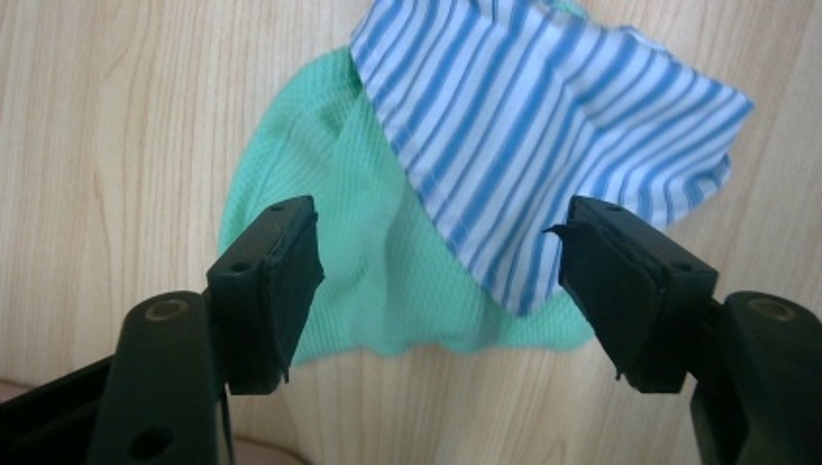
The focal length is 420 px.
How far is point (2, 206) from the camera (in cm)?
20.4
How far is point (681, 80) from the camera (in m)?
0.142
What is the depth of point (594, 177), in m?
0.158
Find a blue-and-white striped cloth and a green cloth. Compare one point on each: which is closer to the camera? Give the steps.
Blue-and-white striped cloth: pixel (539, 109), depth ≈ 15.0 cm
Green cloth: pixel (400, 299), depth ≈ 17.2 cm
Depths: 15.0 < 17.2
Answer: blue-and-white striped cloth
